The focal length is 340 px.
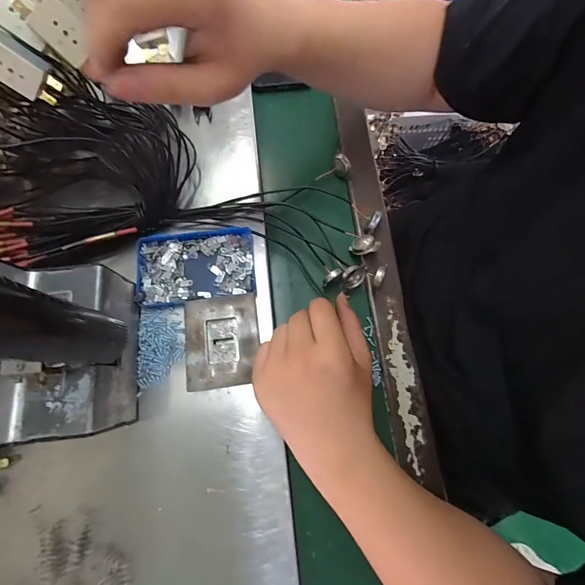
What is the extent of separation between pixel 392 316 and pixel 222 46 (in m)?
0.280

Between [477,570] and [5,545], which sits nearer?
[477,570]

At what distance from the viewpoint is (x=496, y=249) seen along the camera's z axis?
0.286m

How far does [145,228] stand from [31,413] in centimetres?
18.1

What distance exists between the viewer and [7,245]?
31.3cm

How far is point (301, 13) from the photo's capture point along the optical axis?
0.239m

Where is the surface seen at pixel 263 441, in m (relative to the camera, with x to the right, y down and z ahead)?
(-0.026, 0.130, 0.314)

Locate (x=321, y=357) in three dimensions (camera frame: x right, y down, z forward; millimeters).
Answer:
(20, 44, 242)

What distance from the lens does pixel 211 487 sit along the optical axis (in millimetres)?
302

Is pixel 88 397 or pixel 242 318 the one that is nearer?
pixel 88 397

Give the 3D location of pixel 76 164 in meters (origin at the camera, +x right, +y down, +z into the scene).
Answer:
(-0.237, -0.141, 0.361)

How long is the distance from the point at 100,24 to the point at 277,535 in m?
0.365

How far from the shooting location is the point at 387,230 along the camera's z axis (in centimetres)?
37.8

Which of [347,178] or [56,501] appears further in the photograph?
[347,178]

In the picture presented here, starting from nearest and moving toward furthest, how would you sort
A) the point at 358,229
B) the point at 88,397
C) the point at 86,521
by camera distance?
1. the point at 88,397
2. the point at 86,521
3. the point at 358,229

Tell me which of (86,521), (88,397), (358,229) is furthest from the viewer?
(358,229)

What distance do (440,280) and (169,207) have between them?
11.05 inches

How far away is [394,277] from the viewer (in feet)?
1.198

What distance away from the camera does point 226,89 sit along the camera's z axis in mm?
200

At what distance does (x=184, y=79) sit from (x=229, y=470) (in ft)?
0.984

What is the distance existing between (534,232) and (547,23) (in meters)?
0.140

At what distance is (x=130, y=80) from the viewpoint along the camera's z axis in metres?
0.172

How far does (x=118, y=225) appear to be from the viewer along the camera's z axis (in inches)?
13.17
